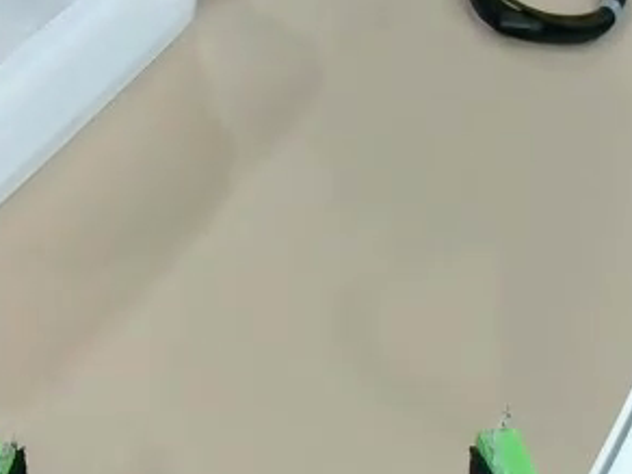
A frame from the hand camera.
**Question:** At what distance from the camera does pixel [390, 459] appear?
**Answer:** 41.2 cm

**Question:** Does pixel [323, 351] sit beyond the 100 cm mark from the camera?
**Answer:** No

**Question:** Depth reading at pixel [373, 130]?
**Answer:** 51.3 cm

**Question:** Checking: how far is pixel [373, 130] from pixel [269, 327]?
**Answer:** 15.3 cm

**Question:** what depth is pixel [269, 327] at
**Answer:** 44.4 cm

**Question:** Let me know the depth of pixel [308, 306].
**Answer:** 45.2 cm

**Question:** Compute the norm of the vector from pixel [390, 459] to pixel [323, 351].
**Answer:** 7.2 cm

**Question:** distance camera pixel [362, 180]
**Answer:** 49.4 cm

